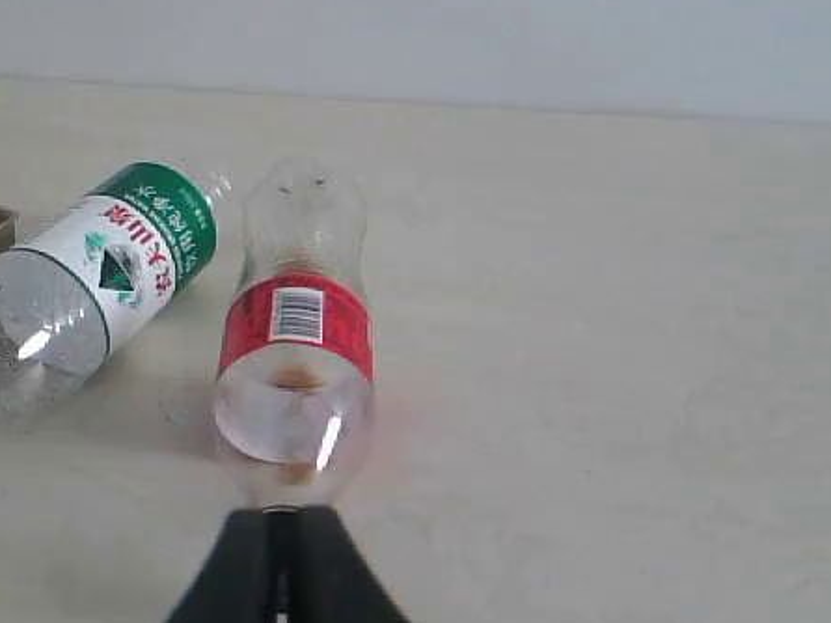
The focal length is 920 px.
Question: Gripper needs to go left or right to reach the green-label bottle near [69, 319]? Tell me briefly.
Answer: My answer: left.

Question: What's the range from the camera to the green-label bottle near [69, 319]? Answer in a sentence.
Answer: The depth is 15 in.

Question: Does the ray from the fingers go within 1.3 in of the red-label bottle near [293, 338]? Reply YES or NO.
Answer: NO

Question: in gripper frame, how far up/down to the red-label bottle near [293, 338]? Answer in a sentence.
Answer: For the arm to point straight at the red-label bottle near [293, 338], its up/down shift in the gripper frame is 2 in down.

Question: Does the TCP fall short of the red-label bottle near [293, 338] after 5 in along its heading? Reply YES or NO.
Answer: YES

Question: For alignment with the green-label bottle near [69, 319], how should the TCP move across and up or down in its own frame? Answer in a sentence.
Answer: It's 3 in to the left and 2 in down in the gripper's frame.

